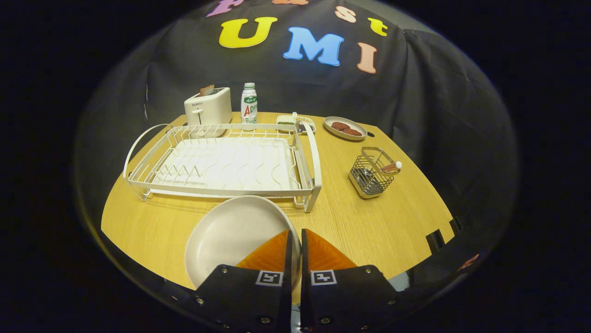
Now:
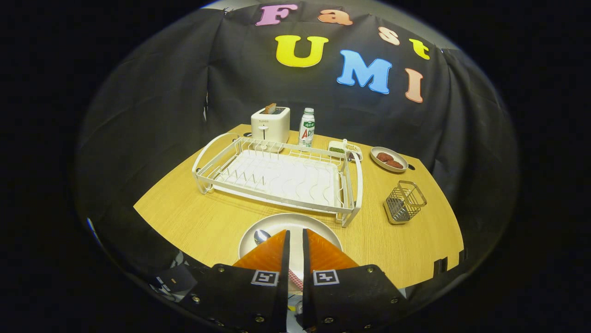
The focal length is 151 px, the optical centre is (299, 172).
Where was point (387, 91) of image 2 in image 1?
[337, 63]
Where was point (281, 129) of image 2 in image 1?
[219, 109]
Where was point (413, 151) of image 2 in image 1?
[369, 120]
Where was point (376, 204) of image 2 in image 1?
[341, 178]
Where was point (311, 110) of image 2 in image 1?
[251, 84]
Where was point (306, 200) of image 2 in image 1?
[254, 185]
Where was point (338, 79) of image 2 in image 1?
[284, 55]
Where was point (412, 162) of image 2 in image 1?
[370, 129]
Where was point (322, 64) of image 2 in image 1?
[268, 42]
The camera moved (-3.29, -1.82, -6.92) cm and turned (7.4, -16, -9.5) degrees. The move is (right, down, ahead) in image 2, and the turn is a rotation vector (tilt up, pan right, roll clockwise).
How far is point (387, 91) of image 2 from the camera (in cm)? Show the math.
Match in image 1: (337, 63)
Lens distortion: too large to triangulate
Estimated depth ≈ 72.4 cm
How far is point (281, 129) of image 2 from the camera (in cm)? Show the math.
Match in image 1: (219, 109)
Lens distortion: too large to triangulate
Estimated depth ≈ 53.6 cm
